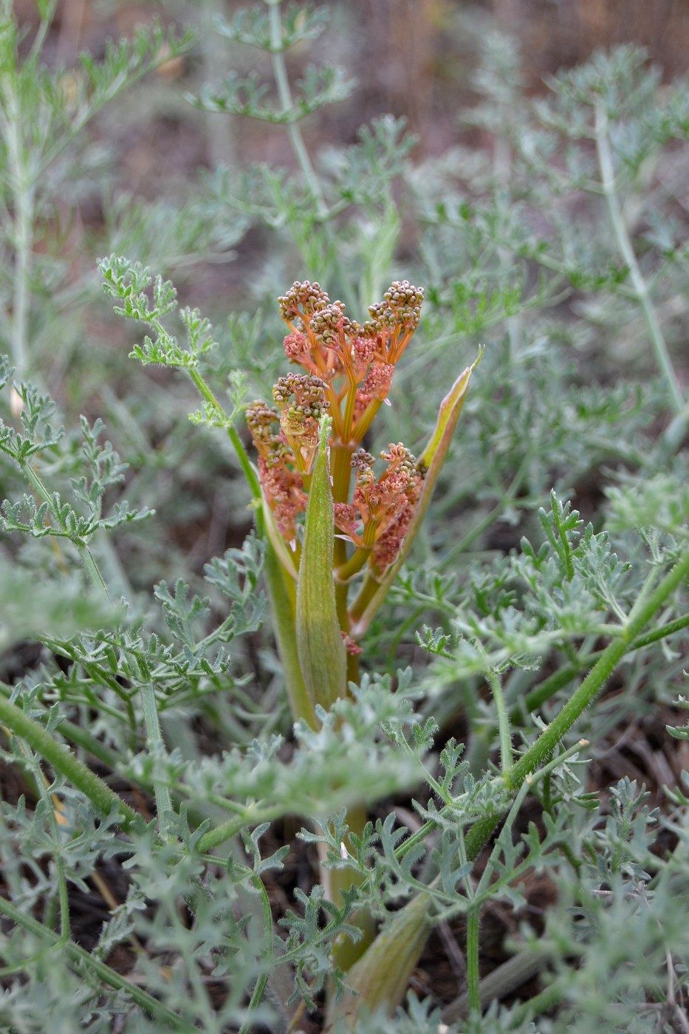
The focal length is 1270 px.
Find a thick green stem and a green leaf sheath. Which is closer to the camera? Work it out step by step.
Thick green stem: at (632, 258), depth ≈ 57.3 cm
Green leaf sheath: at (320, 591), depth ≈ 37.5 cm
Compare the depths: 37.5 < 57.3
Closer: green leaf sheath
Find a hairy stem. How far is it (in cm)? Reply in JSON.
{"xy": [599, 673], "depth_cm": 34.8}
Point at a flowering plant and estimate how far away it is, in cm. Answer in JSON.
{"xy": [345, 501], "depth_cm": 39.9}
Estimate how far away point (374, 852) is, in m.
0.35
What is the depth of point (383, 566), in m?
0.40
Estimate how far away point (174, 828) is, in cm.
35.5
